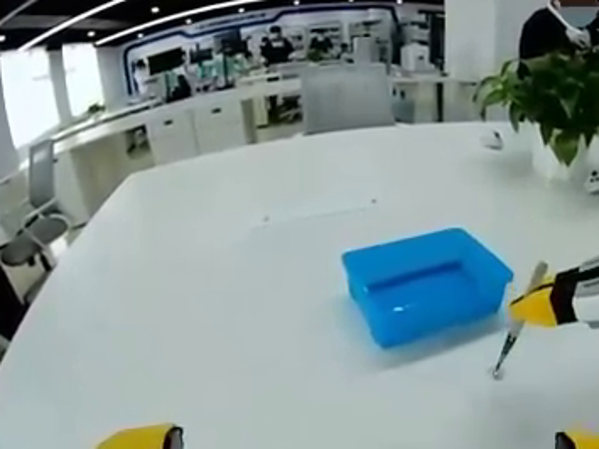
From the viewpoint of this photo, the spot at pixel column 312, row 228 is 0.588 meters away.
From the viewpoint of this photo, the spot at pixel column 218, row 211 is 0.710 meters away.
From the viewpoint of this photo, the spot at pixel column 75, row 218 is 2.510 meters away.
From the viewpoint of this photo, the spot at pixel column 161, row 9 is 4.185 meters away.
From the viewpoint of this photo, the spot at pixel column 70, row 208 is 2.457 meters away.
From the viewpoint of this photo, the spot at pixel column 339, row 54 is 4.719 meters away.
